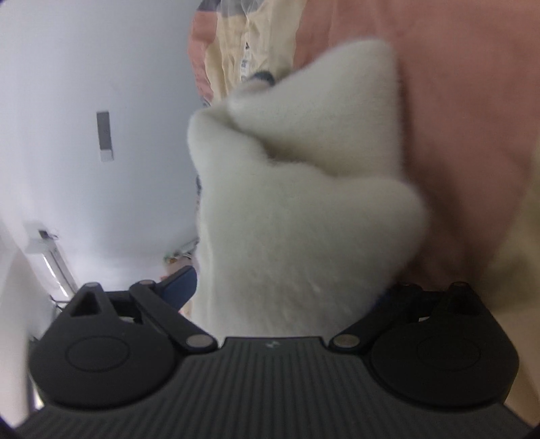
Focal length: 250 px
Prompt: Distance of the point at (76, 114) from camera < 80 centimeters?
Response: No.

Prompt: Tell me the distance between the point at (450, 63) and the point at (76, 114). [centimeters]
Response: I'd say 185.8 centimeters.

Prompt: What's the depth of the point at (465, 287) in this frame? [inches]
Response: Estimated at 3.2 inches.

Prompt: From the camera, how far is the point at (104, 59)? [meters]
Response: The camera is 1.062 meters from the point at (104, 59).

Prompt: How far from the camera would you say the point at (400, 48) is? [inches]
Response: It's about 4.2 inches away.

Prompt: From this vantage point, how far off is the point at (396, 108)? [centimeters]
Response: It's about 10.5 centimeters away.

